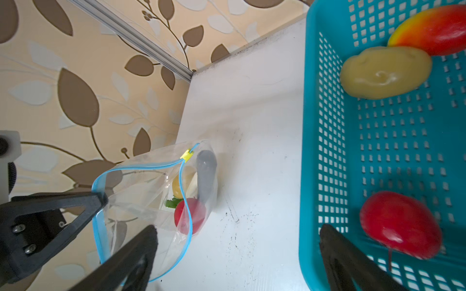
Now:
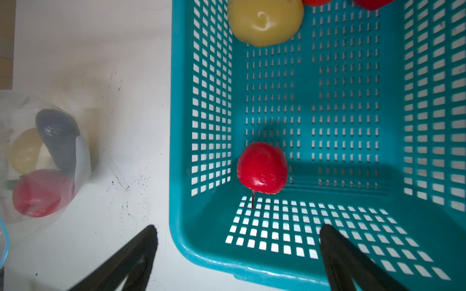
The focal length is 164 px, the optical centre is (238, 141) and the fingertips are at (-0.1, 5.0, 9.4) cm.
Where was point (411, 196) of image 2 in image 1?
out of view
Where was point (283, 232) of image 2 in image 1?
out of view
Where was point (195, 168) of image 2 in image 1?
[321, 207]
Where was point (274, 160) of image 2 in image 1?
[418, 214]
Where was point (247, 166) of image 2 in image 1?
[378, 216]
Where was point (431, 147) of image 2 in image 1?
out of view
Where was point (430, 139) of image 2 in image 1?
out of view
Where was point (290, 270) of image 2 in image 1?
out of view
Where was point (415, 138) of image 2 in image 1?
out of view
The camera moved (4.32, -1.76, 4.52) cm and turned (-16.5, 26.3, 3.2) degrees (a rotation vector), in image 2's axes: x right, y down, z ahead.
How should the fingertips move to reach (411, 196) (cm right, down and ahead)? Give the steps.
Same point in image 1: out of view, so can't triangulate
Estimated depth ≈ 17.5 cm
Right of the camera ≈ 18.5 cm
Down from the camera ≈ 5.6 cm
From the fingertips = (right, down, depth) - fingertips = (18.5, 5.6, 17.5) - (-0.1, 5.0, 9.4) = (18.6, 0.6, 8.1) cm
Between the fingers? no
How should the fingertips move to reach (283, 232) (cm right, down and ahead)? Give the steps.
Same point in image 1: out of view, so can't triangulate
Estimated depth ≈ 16.0 cm
Right of the camera ≈ 4.4 cm
Down from the camera ≈ 8.3 cm
From the fingertips = (right, down, depth) - fingertips = (4.4, 8.3, 16.0) - (-0.1, 5.0, 9.4) = (4.5, 3.3, 6.6) cm
Between the fingers? no
